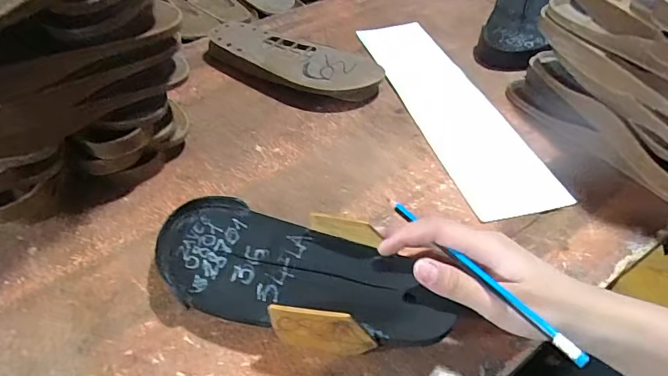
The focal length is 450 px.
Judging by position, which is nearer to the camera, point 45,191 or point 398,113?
point 45,191

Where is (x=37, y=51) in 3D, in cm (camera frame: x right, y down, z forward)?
(-22.1, -10.2, 33.6)

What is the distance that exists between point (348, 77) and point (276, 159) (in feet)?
0.46

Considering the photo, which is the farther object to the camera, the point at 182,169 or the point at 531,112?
the point at 531,112

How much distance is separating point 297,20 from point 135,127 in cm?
38.5

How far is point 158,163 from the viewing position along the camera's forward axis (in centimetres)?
47.2

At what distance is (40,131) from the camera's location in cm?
37.8

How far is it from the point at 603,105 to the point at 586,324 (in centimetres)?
26.6

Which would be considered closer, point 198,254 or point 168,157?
point 198,254

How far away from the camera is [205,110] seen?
0.55m

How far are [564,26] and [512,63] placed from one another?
0.14 meters

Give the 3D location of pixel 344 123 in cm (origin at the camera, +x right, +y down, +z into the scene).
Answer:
(1.2, -7.5, 52.5)

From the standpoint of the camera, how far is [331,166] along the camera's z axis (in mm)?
475

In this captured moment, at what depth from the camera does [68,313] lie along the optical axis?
0.35 metres

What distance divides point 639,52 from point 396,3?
443 mm

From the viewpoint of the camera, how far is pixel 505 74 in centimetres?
60.6

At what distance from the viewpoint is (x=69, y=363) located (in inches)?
12.79

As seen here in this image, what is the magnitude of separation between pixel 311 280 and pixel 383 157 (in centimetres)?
19.4

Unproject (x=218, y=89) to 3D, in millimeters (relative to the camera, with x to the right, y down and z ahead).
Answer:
(-149, -127, 582)

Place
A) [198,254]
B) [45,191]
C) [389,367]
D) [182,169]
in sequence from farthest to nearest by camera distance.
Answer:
1. [182,169]
2. [45,191]
3. [198,254]
4. [389,367]

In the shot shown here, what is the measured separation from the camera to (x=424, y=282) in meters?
0.30

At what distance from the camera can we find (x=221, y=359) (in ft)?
1.07

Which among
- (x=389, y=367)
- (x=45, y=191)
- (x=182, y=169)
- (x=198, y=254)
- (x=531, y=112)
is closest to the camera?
(x=389, y=367)
